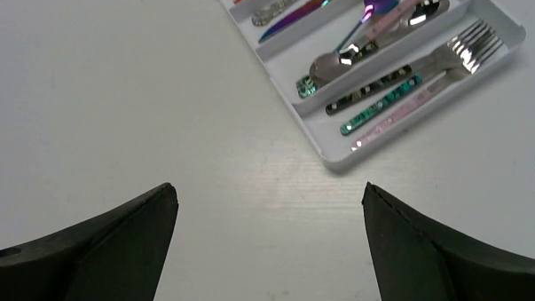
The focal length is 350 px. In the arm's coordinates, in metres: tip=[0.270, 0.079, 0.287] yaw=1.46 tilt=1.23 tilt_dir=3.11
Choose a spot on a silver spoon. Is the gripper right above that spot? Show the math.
Silver spoon: pixel (330, 65)
Spot straight below the gripper: (328, 243)
Offset right in the image: about 0.015 m
Offset up in the image: about 0.210 m
Image right, in the arm's axes = (cos(yaw), sin(yaw)) = (cos(1.46), sin(1.46)) = (0.111, 0.994)
Image up, in the arm's axes = (-sin(yaw), cos(yaw)) = (-0.994, 0.111)
Move = offset right * image right + offset up * image up = 0.015 * (0.111, 0.994) + 0.210 * (-0.994, 0.111) = (-0.207, 0.038) m
Goal = tip + move = (0.270, 0.079) + (-0.207, 0.038) = (0.063, 0.117) m
Length of the move = sqrt((-0.207)^2 + 0.038^2) = 0.210 m
Lined up (within 0.02 m)? 0.210 >= 0.02, so no
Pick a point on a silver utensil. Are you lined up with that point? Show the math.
Silver utensil: pixel (264, 14)
Spot straight below the gripper: (328, 243)
Offset right in the image: about -0.077 m
Offset up in the image: about 0.318 m
Image right, in the arm's axes = (cos(yaw), sin(yaw)) = (cos(1.46), sin(1.46)) = (0.111, 0.994)
Image up, in the arm's axes = (-sin(yaw), cos(yaw)) = (-0.994, 0.111)
Move = offset right * image right + offset up * image up = -0.077 * (0.111, 0.994) + 0.318 * (-0.994, 0.111) = (-0.325, -0.041) m
Goal = tip + move = (0.270, 0.079) + (-0.325, -0.041) = (-0.055, 0.038) m
Length of the move = sqrt((-0.325)^2 + (-0.041)^2) = 0.328 m
Lined up (within 0.02 m)? 0.328 >= 0.02, so no
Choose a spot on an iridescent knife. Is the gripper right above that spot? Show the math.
Iridescent knife: pixel (322, 0)
Spot straight below the gripper: (328, 243)
Offset right in the image: about 0.007 m
Offset up in the image: about 0.329 m
Image right, in the arm's axes = (cos(yaw), sin(yaw)) = (cos(1.46), sin(1.46)) = (0.111, 0.994)
Image up, in the arm's axes = (-sin(yaw), cos(yaw)) = (-0.994, 0.111)
Move = offset right * image right + offset up * image up = 0.007 * (0.111, 0.994) + 0.329 * (-0.994, 0.111) = (-0.326, 0.043) m
Goal = tip + move = (0.270, 0.079) + (-0.326, 0.043) = (-0.056, 0.122) m
Length of the move = sqrt((-0.326)^2 + 0.043^2) = 0.329 m
Lined up (within 0.02 m)? 0.329 >= 0.02, so no
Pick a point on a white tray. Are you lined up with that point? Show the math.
White tray: pixel (287, 56)
Spot straight below the gripper: (328, 243)
Offset right in the image: about -0.045 m
Offset up in the image: about 0.245 m
Image right, in the arm's axes = (cos(yaw), sin(yaw)) = (cos(1.46), sin(1.46)) = (0.111, 0.994)
Image up, in the arm's axes = (-sin(yaw), cos(yaw)) = (-0.994, 0.111)
Move = offset right * image right + offset up * image up = -0.045 * (0.111, 0.994) + 0.245 * (-0.994, 0.111) = (-0.249, -0.018) m
Goal = tip + move = (0.270, 0.079) + (-0.249, -0.018) = (0.021, 0.061) m
Length of the move = sqrt((-0.249)^2 + (-0.018)^2) = 0.250 m
Lined up (within 0.02 m)? 0.250 >= 0.02, so no
